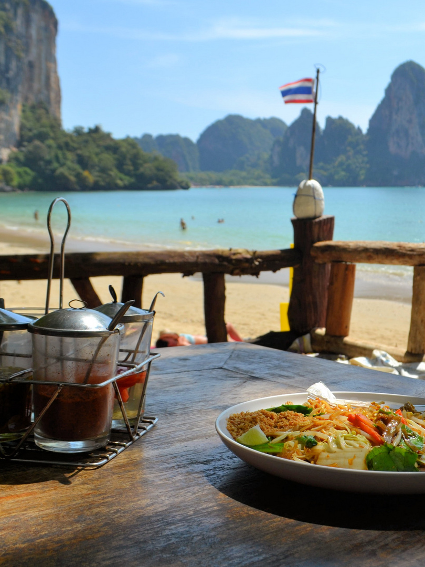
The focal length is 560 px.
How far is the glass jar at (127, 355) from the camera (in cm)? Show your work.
Edges: (110, 286), (132, 428)
Real span: about 25.5 cm
Apparent span = sqrt((132 - 110)^2 + (428 - 286)^2) = 144 px
Distance from the camera = focal length * real span / apparent span = 560 * 25.5 / 144 = 99.2 cm
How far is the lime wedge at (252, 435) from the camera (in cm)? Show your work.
Edges: (237, 441), (259, 425)
Real span: about 3.9 cm
Apparent span = sqrt((259 - 237)^2 + (441 - 425)^2) = 27 px
Distance from the camera = focal length * real span / apparent span = 560 * 3.9 / 27 = 80.9 cm
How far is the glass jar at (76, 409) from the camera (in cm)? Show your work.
Edges: (72, 307), (72, 451)
Real span: about 21.0 cm
Apparent span = 451 - 307 = 144 px
Distance from the camera = focal length * real span / apparent span = 560 * 21.0 / 144 = 81.7 cm
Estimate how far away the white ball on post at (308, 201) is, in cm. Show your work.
Edges: (309, 179), (309, 217)
Real span: about 29.3 cm
Apparent span = 217 - 179 = 38 px
Distance from the camera = focal length * real span / apparent span = 560 * 29.3 / 38 = 431.8 cm
